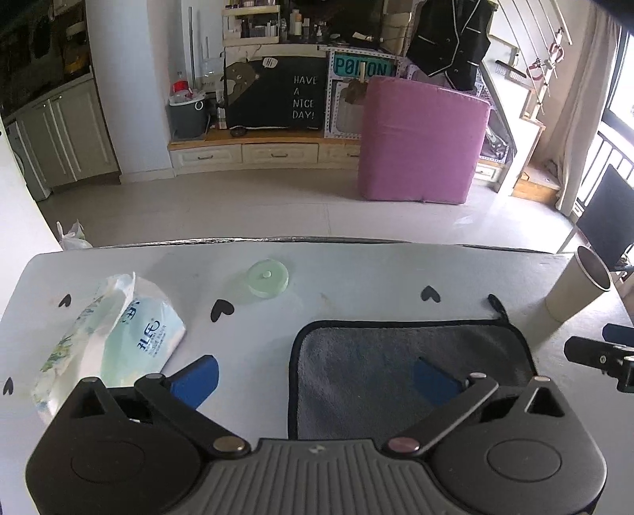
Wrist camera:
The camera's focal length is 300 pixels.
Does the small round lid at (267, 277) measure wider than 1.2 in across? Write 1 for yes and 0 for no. 1
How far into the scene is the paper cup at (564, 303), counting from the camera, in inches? ~12.7 in
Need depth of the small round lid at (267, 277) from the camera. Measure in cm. ~34.8 cm
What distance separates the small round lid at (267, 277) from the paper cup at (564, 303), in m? ~0.429 m
